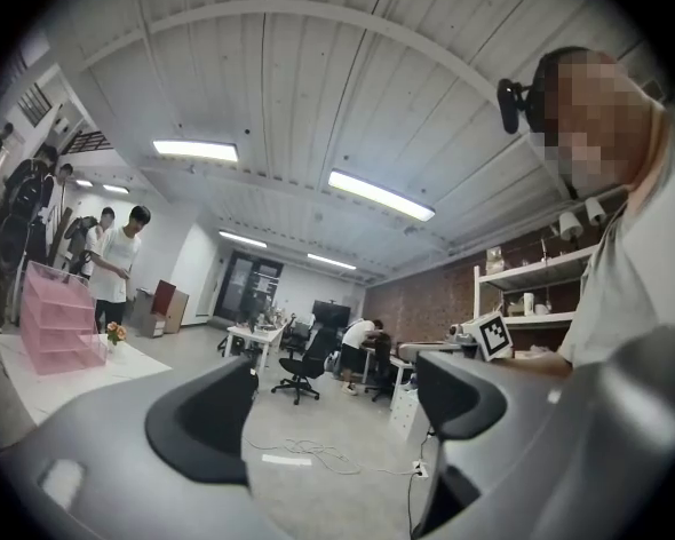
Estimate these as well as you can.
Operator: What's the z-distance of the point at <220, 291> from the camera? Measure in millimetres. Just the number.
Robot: 4637
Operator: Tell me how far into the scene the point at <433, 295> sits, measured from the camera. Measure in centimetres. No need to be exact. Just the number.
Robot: 301
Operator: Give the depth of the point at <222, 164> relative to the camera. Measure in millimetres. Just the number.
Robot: 2022
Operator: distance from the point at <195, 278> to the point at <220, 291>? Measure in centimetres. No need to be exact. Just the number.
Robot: 128
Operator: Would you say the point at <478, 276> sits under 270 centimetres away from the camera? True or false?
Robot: true
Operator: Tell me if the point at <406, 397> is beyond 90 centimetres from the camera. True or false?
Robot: true
